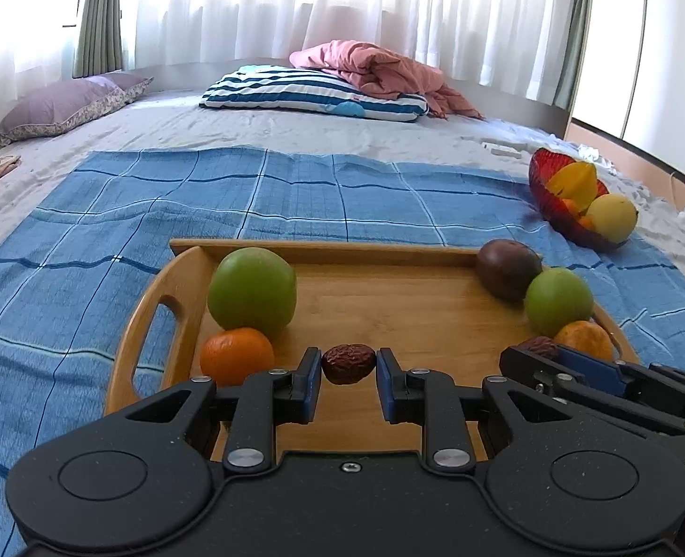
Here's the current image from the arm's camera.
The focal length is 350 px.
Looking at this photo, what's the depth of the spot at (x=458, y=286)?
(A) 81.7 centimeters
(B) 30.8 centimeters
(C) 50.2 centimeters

(B) 30.8 centimeters

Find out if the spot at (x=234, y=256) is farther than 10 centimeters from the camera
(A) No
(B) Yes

(B) Yes

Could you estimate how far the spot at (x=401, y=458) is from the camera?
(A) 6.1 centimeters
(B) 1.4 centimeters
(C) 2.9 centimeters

(A) 6.1 centimeters

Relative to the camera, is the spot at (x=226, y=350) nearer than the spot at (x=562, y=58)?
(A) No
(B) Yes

(B) Yes

